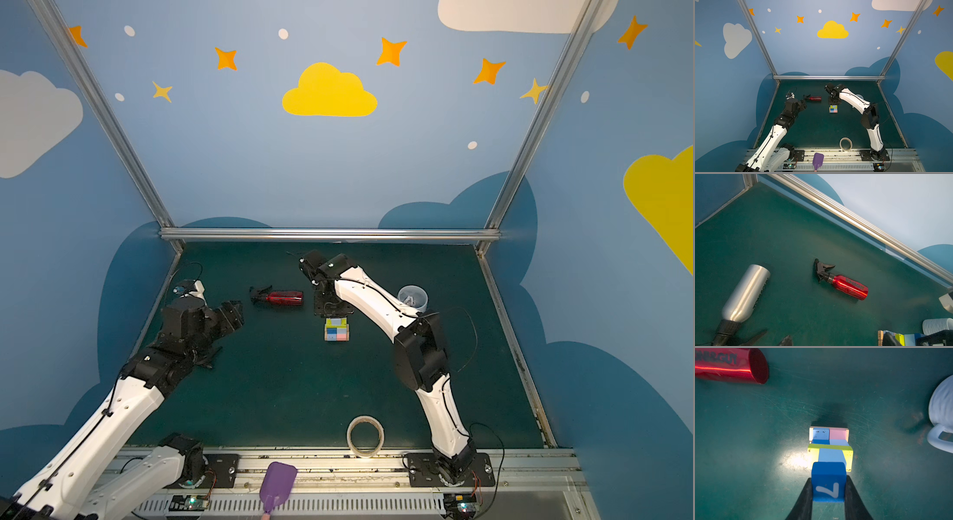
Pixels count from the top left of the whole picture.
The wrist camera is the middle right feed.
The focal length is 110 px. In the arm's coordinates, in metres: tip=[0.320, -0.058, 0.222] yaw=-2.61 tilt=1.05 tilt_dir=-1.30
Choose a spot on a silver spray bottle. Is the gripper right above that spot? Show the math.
Silver spray bottle: at (746, 292)
Going straight down, the gripper lands at: (798, 343)
Gap right in the image ≈ -0.119 m
Gap up in the image ≈ 0.082 m
Image right, in the arm's axes = (cos(yaw), sin(yaw)) = (cos(-2.61), sin(-2.61)) = (-0.862, -0.507)
Image up, in the arm's axes = (-sin(yaw), cos(yaw)) = (0.507, -0.862)
Move = gap right × image right + gap up × image up = -0.119 × (-0.862, -0.507) + 0.082 × (0.507, -0.862) = (0.144, -0.010) m
Target = tip + move = (0.320, -0.058) + (0.144, -0.010) = (0.464, -0.068) m
Length of the move = √(0.144² + (-0.010)²) = 0.144 m
Lined up (within 0.02 m)? 0.144 ≥ 0.02, so no
